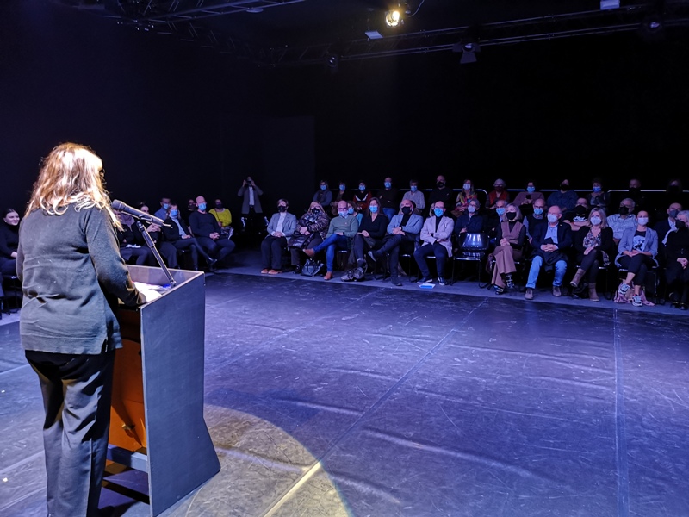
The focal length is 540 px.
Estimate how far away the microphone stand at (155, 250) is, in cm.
225.6
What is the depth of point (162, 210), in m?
9.234
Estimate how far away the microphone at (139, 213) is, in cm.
210.9
